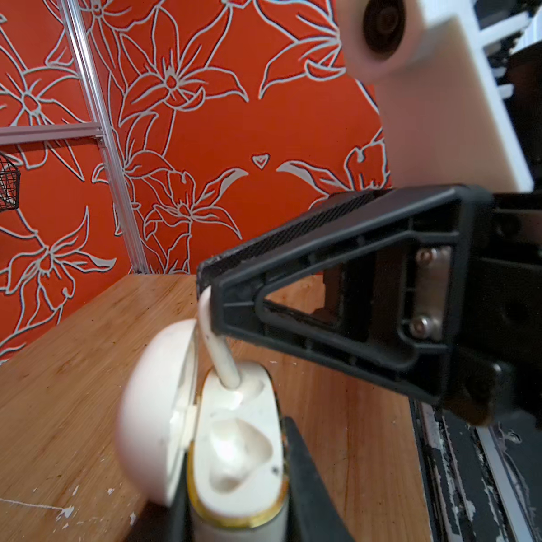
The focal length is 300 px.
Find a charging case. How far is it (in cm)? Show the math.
Location: (220, 424)
Opposite edges: (116, 429), (281, 429)
Span in pixels = 281 − 116 = 165 px
Real span ≈ 3.7 cm
Depth = focal length × real span / span in pixels = 300 × 3.7 / 165 = 6.7 cm
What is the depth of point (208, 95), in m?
0.733
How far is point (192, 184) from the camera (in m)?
0.836
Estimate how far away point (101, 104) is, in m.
0.836
